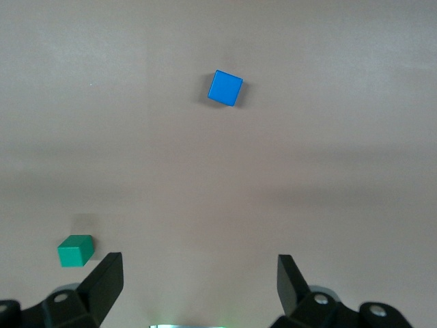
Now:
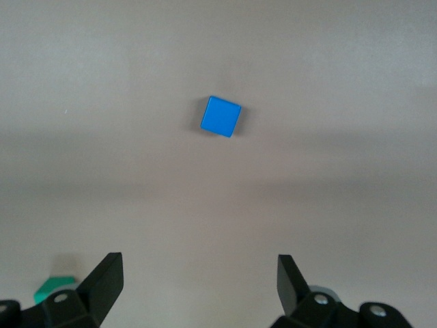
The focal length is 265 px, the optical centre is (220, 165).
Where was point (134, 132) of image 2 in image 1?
[149, 103]
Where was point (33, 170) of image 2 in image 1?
[60, 136]
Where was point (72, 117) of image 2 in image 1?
[96, 89]
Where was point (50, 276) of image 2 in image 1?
[71, 234]
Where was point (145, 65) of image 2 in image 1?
[161, 44]
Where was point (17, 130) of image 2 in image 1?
[48, 100]
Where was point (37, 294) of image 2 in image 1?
[62, 246]
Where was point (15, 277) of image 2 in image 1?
[41, 234]
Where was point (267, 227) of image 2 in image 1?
[264, 191]
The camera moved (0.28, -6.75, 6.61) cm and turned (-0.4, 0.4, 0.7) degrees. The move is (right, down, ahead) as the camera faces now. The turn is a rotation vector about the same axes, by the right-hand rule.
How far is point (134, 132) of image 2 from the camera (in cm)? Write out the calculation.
Match in image 1: (149, 103)
Lens distortion: small
Corrected for the turn = (149, 103) rotated by (0.4, -0.4, -0.7) degrees = (146, 102)
Shift in y = 102 - 132 = -30 px
Pixels from centre = 102 - 165 = -63 px
Depth = (focal length * move down - pixels from centre * move ahead) / shift = (265 * (-6.75) - (-63) * 6.61) / (-30) = (-1788.75 - (-416.43)) / (-30) = -1372.32 / (-30) = 45.7 cm
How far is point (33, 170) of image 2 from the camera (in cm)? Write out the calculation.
Match in image 1: (60, 136)
Lens distortion: small
Corrected for the turn = (60, 136) rotated by (0.4, -0.4, -0.7) degrees = (57, 136)
Shift in y = 136 - 170 = -34 px
Pixels from centre = 136 - 165 = -29 px
Depth = (focal length * move down - pixels from centre * move ahead) / shift = (265 * (-6.75) - (-29) * 6.61) / (-34) = (-1788.75 - (-191.69)) / (-34) = -1597.06 / (-34) = 47.0 cm
